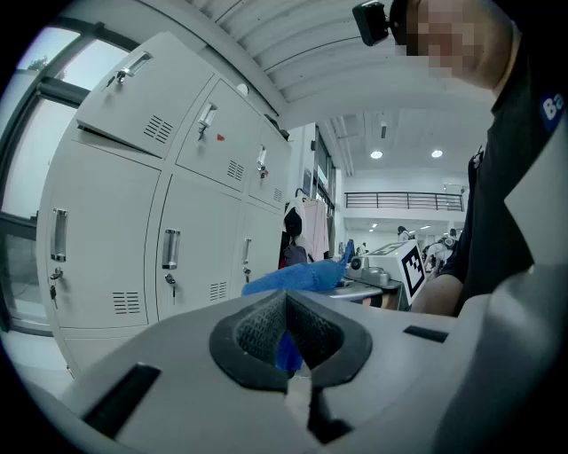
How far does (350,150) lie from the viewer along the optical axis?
4390 mm

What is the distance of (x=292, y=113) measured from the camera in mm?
1314

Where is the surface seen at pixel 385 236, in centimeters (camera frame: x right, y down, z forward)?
(449.4, 47.9, 512.4)

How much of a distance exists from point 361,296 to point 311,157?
2574 millimetres

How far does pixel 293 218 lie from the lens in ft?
4.097

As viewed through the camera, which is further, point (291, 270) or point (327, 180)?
point (327, 180)

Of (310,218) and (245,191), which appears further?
(310,218)

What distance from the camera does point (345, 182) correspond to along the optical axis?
5412 millimetres

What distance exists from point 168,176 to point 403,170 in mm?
7052

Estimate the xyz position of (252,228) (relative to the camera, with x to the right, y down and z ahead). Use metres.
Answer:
(-0.137, 0.012, 0.563)

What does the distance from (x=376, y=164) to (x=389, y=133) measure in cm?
160.4

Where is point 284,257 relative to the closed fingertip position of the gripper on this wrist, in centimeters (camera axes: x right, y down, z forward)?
(-0.8, 22.8, 104.3)

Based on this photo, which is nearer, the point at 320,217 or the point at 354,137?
the point at 320,217

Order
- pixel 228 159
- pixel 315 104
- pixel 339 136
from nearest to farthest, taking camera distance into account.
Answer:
pixel 228 159 → pixel 315 104 → pixel 339 136

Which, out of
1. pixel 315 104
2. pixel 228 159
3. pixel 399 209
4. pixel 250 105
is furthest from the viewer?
pixel 399 209

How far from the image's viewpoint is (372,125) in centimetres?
318.8

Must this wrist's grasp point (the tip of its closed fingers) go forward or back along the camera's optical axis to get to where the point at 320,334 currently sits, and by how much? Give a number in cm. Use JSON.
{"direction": "back", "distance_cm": 4.3}

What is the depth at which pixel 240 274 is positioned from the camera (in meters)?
0.511

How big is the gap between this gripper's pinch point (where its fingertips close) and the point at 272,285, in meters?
0.026

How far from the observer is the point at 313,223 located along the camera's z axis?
139.9 centimetres

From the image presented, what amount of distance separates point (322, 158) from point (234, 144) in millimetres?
4226

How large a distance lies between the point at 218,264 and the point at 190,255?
0.354ft

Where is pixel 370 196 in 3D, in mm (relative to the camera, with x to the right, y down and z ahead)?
(3539, -1204, 4898)

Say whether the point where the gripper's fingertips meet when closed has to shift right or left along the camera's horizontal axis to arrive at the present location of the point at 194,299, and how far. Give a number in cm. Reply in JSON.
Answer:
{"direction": "left", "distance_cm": 29.1}

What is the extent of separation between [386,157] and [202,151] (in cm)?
621.3

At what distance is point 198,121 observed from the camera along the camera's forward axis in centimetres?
31.9

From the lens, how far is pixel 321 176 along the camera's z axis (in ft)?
12.321
